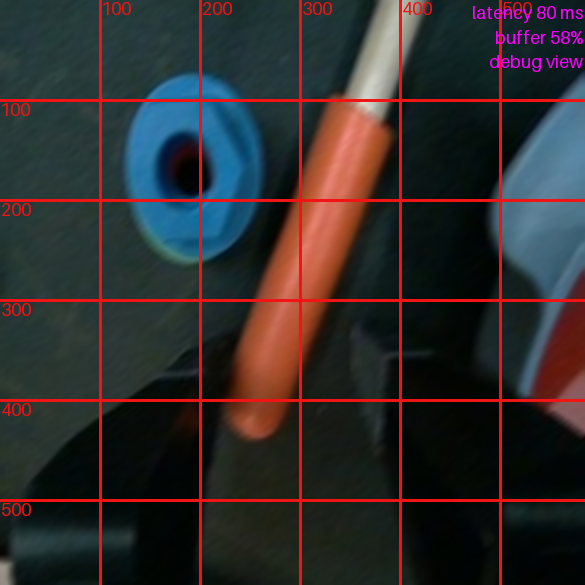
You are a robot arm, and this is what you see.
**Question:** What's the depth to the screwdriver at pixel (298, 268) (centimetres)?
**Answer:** 13.4 centimeters

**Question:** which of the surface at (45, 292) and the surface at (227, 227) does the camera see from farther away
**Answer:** the surface at (45, 292)

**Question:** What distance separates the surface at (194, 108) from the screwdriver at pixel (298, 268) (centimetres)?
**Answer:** 4.4 centimeters

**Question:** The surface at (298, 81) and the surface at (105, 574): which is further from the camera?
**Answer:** the surface at (298, 81)

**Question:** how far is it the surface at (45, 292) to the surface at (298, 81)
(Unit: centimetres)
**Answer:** 9.9 centimeters

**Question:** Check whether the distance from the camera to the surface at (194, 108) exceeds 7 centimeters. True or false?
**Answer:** true

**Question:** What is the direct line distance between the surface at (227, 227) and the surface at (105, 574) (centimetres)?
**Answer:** 7.0 centimeters

